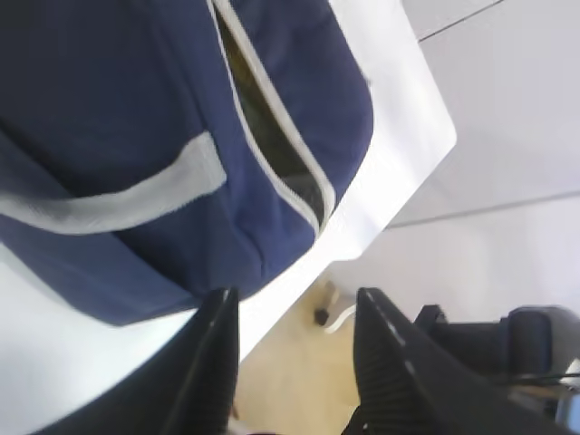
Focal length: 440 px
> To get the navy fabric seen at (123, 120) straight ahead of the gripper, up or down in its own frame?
Up.
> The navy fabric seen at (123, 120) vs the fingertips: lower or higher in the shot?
Higher.
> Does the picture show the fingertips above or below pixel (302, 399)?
Above.
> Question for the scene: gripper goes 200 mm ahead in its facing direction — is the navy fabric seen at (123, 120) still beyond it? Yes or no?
No.
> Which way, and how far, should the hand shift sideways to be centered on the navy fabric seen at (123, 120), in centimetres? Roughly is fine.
7 cm left.
